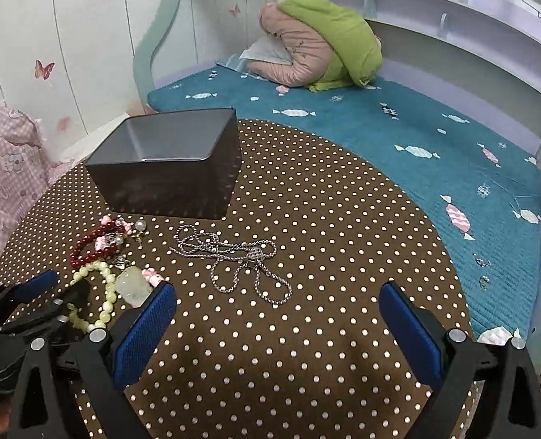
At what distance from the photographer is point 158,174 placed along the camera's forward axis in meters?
0.194

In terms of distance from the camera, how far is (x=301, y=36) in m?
0.939

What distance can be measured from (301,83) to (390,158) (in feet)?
2.061

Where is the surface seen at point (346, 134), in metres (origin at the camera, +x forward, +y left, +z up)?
(0.828, -0.271, 0.303)

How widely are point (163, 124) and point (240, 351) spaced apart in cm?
22.1

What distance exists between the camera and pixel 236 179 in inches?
10.45

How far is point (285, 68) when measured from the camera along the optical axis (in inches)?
42.55

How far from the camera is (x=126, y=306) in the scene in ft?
0.574

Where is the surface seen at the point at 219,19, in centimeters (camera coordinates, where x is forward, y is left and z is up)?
(119.3, 33.6, 126.4)

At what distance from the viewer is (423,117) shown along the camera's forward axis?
0.933m

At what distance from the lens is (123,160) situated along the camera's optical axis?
18.8 centimetres

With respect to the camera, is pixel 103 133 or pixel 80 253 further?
pixel 103 133

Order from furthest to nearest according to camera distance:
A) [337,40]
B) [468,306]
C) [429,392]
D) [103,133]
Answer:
1. [103,133]
2. [337,40]
3. [468,306]
4. [429,392]

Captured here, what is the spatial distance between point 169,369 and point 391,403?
15.4 centimetres

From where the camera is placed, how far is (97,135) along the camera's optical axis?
3.455ft

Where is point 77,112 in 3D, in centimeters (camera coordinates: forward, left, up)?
(97.8, 106.8, 57.4)

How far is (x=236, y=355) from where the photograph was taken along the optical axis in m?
0.152

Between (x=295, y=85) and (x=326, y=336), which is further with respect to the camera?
(x=295, y=85)

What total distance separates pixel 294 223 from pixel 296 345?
0.356ft

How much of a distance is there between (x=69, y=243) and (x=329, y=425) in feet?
0.990

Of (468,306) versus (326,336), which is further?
(468,306)

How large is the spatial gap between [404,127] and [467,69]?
645mm

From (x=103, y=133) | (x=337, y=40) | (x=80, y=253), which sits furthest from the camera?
(x=103, y=133)
